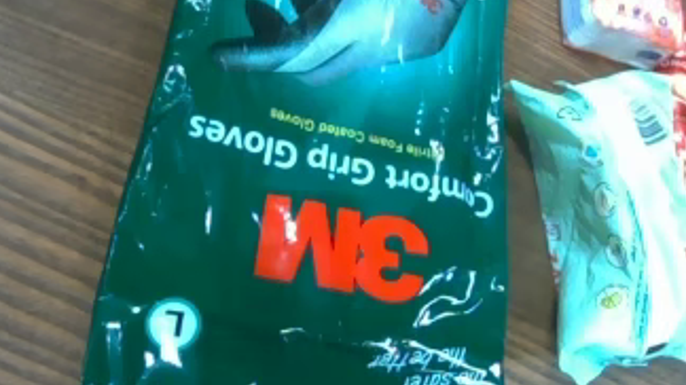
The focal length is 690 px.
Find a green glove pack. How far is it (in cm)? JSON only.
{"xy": [293, 360], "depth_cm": 21.6}
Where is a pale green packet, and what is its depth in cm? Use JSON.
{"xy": [636, 292], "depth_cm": 24.4}
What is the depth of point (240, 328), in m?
0.212
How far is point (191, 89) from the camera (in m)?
0.226
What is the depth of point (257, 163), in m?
0.227
